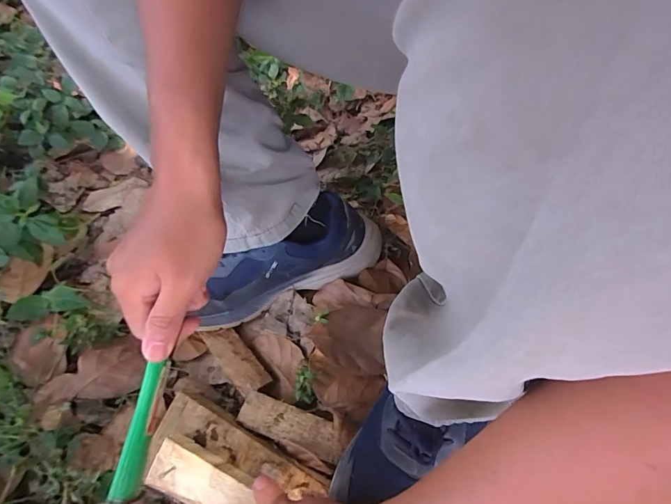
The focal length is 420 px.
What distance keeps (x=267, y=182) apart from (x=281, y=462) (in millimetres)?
280

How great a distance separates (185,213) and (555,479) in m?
0.270

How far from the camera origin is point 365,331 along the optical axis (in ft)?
1.549

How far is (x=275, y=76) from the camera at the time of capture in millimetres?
739

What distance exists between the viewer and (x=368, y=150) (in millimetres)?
653

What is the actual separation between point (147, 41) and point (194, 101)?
2.14 inches

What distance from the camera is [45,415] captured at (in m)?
0.474

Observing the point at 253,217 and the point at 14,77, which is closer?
the point at 253,217

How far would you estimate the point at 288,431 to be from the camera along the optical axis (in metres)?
0.427

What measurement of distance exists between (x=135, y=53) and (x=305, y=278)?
0.930 feet

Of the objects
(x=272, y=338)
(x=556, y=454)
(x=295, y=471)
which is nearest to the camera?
(x=556, y=454)

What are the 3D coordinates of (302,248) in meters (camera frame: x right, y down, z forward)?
(-0.037, -0.004, 0.474)

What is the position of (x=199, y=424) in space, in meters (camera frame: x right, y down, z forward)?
(-0.136, 0.173, 0.435)

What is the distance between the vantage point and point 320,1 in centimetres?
37.6

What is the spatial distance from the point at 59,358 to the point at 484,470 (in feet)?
1.601

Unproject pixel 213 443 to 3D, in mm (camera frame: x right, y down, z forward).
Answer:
(-120, 189, 425)

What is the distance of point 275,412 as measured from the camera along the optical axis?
0.436 m

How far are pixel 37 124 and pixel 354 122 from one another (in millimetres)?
512

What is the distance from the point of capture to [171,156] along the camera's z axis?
0.294 metres

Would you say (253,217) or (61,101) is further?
(61,101)

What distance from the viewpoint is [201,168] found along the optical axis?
301mm

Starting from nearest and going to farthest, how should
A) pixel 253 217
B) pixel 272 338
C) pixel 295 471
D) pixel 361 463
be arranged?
1. pixel 361 463
2. pixel 295 471
3. pixel 253 217
4. pixel 272 338

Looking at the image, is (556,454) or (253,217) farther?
(253,217)
